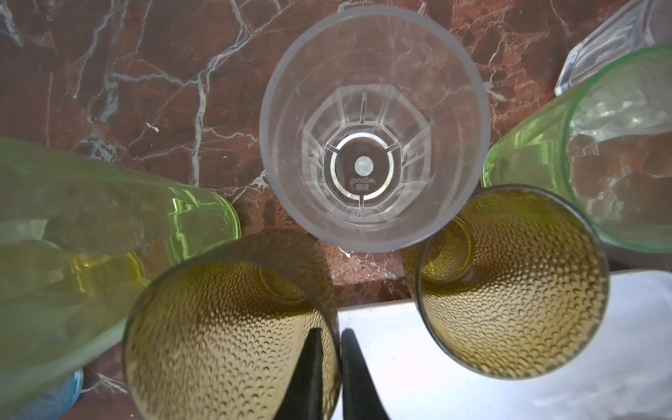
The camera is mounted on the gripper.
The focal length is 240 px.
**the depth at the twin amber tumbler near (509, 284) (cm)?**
12.9 cm

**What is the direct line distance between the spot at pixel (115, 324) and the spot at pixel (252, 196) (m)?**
0.112 m

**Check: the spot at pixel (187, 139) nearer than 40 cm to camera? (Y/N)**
Y

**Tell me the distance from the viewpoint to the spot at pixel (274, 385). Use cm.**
10.5 cm

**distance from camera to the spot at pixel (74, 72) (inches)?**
7.6 in

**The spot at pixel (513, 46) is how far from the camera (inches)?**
6.6 in

